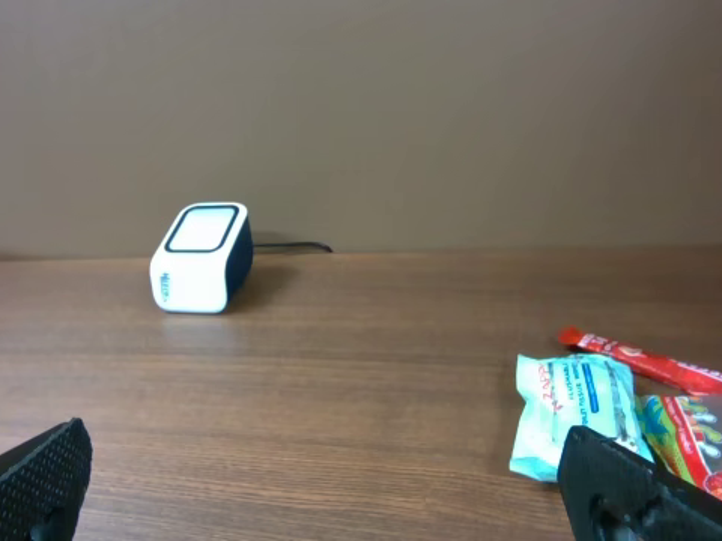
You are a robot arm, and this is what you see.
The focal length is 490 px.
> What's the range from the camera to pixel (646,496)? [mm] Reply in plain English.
Estimated at 73 millimetres.
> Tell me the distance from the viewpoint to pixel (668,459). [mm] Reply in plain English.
Roughly 309 millimetres from the viewpoint.
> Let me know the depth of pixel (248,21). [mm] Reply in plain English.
527 millimetres or so.
